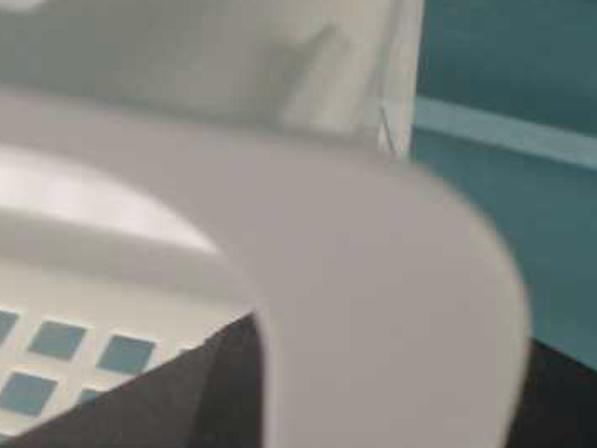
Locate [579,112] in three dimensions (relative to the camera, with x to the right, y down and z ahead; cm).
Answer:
(10.6, -4.2, 40.9)

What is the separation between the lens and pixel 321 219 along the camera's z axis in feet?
0.25

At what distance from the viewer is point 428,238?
76mm

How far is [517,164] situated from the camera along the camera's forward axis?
0.42 meters

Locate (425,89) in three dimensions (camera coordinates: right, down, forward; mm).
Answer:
(49, -52, 421)

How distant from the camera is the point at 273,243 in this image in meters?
0.08

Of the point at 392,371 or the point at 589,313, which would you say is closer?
the point at 392,371

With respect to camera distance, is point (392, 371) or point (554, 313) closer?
point (392, 371)

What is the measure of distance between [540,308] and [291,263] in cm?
38.5

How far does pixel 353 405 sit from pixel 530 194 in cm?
35.7

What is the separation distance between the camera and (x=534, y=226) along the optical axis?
0.43 m

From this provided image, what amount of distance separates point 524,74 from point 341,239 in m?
0.35

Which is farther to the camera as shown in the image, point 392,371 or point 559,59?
point 559,59

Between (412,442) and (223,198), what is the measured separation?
25 millimetres

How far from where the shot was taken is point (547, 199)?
0.43 meters

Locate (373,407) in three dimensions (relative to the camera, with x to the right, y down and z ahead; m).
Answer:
(0.006, 0.014, 0.083)

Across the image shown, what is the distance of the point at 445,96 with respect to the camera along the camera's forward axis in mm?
420

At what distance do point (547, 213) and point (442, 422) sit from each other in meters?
0.36

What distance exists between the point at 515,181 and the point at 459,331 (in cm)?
35.7

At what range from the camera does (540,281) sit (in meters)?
0.44

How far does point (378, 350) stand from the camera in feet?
0.27
